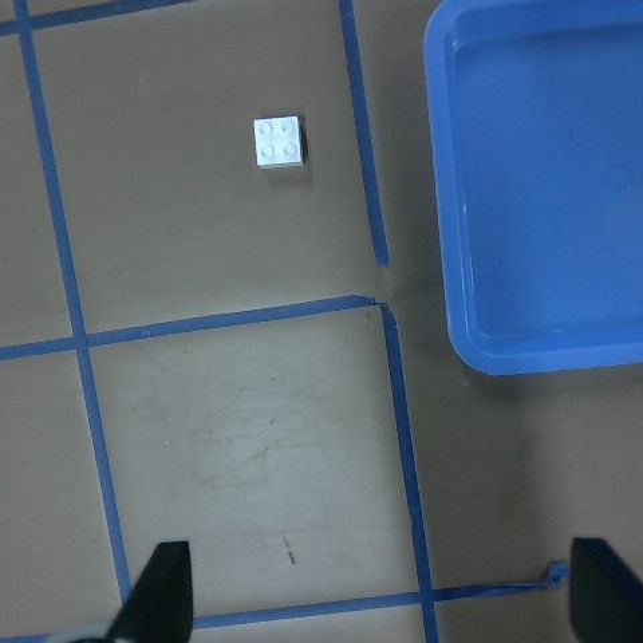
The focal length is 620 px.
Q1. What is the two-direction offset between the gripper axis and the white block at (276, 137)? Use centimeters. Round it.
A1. Aligning the claw with the white block at (276, 137) in gripper coordinates takes 6 centimeters to the left and 16 centimeters up.

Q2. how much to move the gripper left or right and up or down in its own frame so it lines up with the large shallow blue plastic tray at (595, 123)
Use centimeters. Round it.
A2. The sideways and vertical offset from the gripper's axis to the large shallow blue plastic tray at (595, 123) is 18 centimeters to the right and 17 centimeters up.

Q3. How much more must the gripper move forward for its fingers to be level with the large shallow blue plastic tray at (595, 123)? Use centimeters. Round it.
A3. Around 31 centimeters to go.

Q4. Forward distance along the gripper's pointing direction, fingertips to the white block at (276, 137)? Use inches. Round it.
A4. 12 inches from the fingertips.

